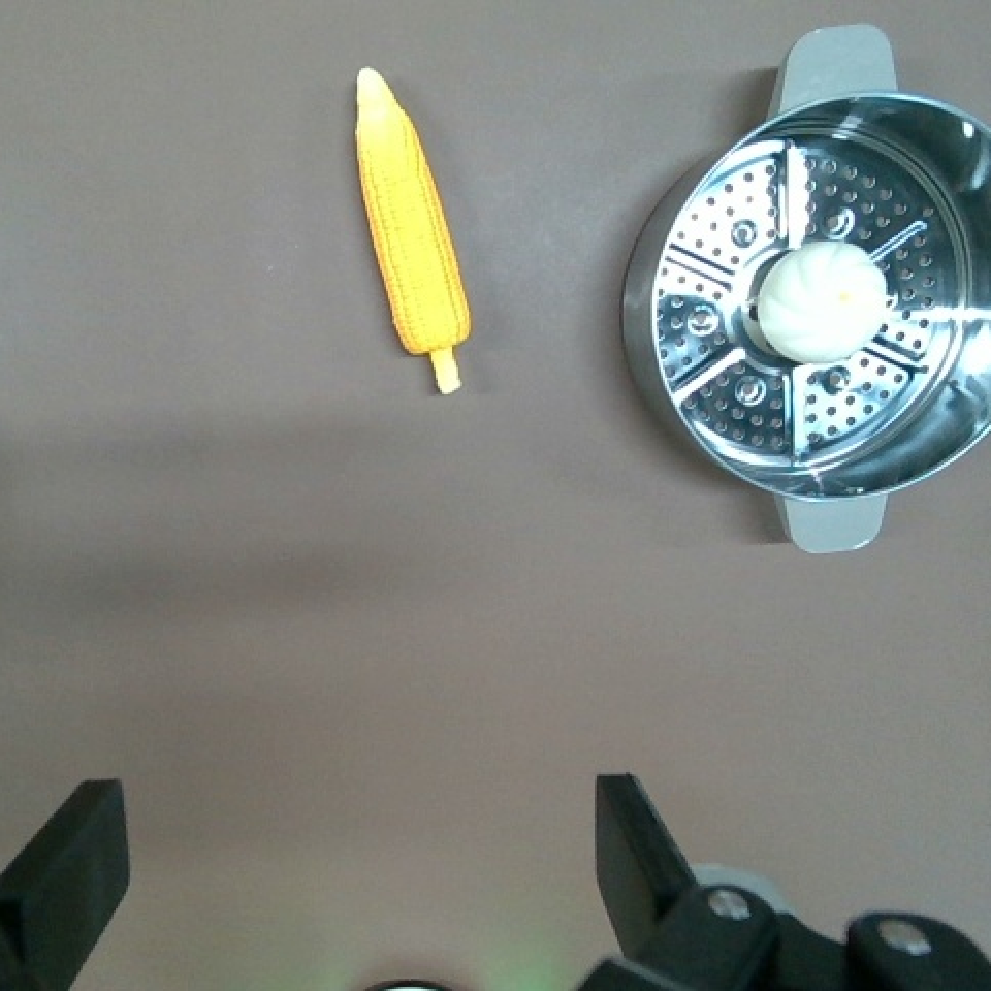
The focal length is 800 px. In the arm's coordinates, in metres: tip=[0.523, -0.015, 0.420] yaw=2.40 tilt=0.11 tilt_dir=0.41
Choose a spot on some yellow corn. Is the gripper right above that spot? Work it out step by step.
Yellow corn: pixel (407, 226)
Going straight down, the gripper lands at: (419, 458)
Error right in the image: about -0.005 m
Error up in the image: about 0.154 m
Image right, in the arm's axes = (cos(yaw), sin(yaw)) = (cos(2.40), sin(2.40)) = (-0.737, 0.675)
Image up, in the arm's axes = (-sin(yaw), cos(yaw)) = (-0.675, -0.737)
Move = error right * image right + error up * image up = -0.005 * (-0.737, 0.675) + 0.154 * (-0.675, -0.737) = (-0.100, -0.117) m
New position = tip + move = (0.523, -0.015) + (-0.100, -0.117) = (0.423, -0.132) m
Length of the move = sqrt((-0.100)^2 + (-0.117)^2) = 0.154 m
Lined up (within 0.02 m)? 0.154 >= 0.02, so no
